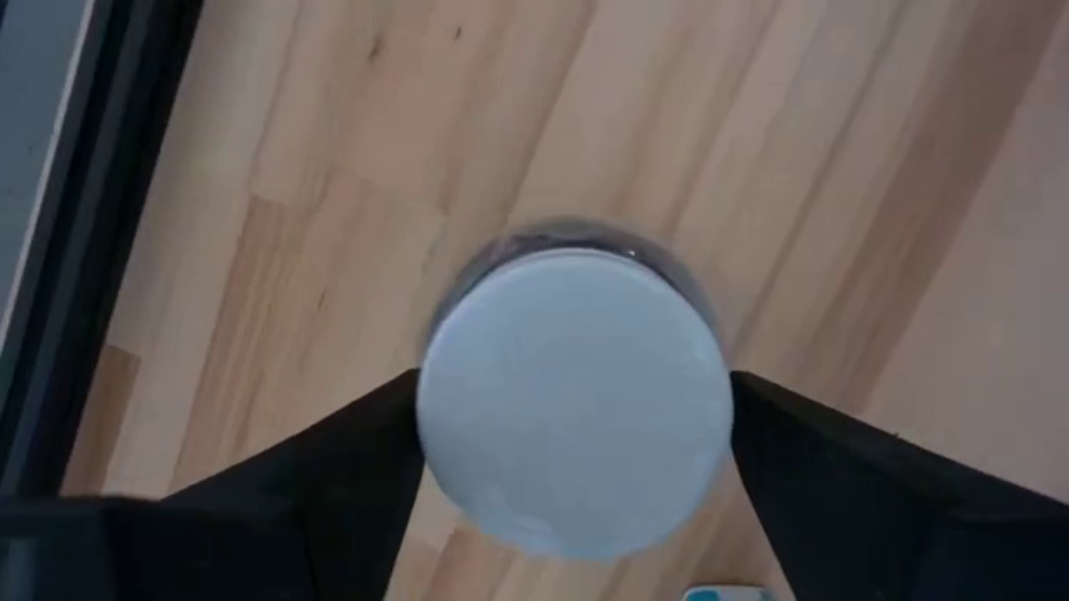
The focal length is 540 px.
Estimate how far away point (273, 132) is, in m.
0.197
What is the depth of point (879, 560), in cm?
6.7
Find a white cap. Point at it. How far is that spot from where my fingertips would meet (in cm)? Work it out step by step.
Where the fingertips would meet: pixel (588, 400), depth ≈ 11.0 cm
White cap: pixel (573, 401), depth ≈ 8.3 cm
Ahead = object depth - fingertip depth = 8.3 - 11.0 = -2.7 cm
Right of the fingertips ≈ -0.5 cm
Down from the fingertips ≈ -0.4 cm
Straight-line distance = √(ahead² + right² + down²) = √((-2.7)² + (-0.5)² + (-0.4)²) = 2.8 cm
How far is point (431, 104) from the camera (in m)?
0.192
